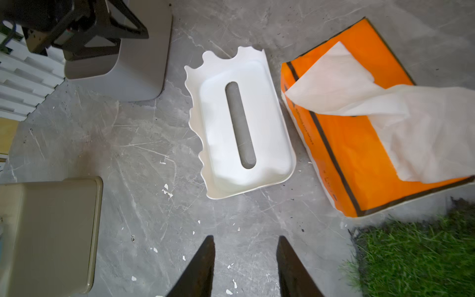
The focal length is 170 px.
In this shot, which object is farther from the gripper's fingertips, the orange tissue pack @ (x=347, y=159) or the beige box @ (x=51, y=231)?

beige box

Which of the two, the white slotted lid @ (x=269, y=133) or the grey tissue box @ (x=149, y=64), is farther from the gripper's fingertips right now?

grey tissue box

